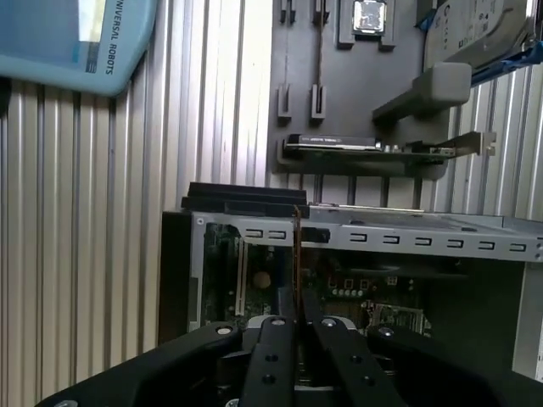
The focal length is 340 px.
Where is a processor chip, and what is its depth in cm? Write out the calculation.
Position in the image: (368, 19)
Edges: (354, 16), (384, 18)
Span in the image = √((384 − 354)² + (18 − 16)²) = 30 px
Real span ≈ 3.3 cm
Distance = focal length × real span / span in the image = 340 × 3.3 / 30 = 37.4 cm
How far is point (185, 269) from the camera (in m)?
0.22
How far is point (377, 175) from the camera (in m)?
0.39
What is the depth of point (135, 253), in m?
0.39
